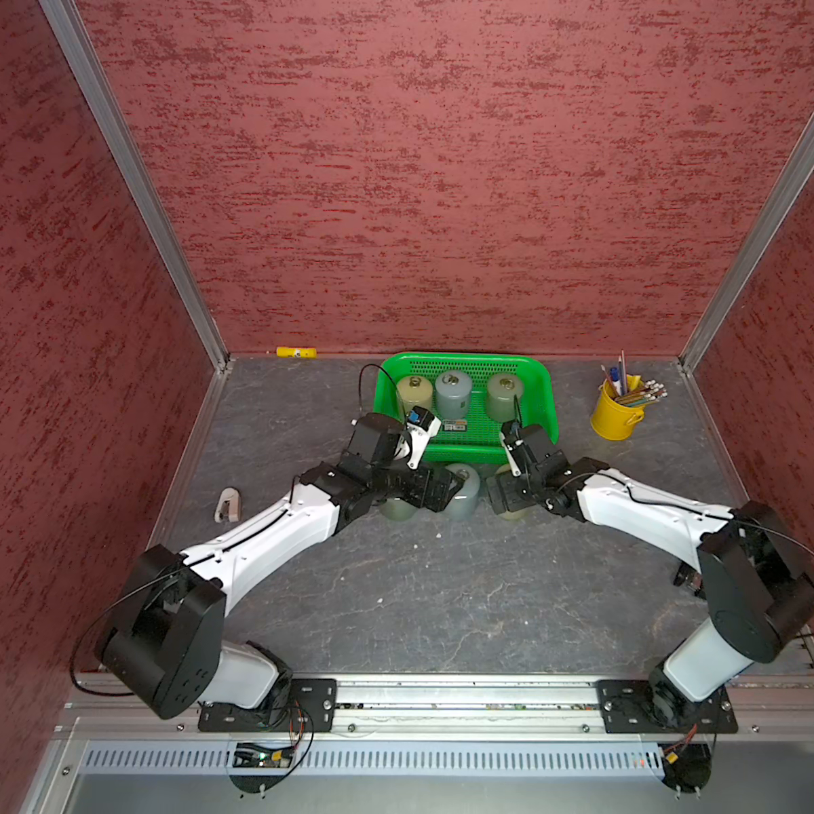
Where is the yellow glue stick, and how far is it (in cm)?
(300, 352), 124.7 cm
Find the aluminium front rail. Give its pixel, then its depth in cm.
(382, 725), 74.6 cm
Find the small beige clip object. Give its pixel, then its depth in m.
(228, 499), 0.960 m
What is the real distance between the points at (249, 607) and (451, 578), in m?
0.355
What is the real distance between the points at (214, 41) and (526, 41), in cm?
47.5
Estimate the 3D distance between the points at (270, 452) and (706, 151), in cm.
102.4
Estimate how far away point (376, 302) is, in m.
1.139
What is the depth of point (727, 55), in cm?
76.4
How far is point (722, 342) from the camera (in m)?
1.149
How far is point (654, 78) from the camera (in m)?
0.788
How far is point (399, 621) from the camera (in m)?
0.838
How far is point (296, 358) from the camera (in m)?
1.245
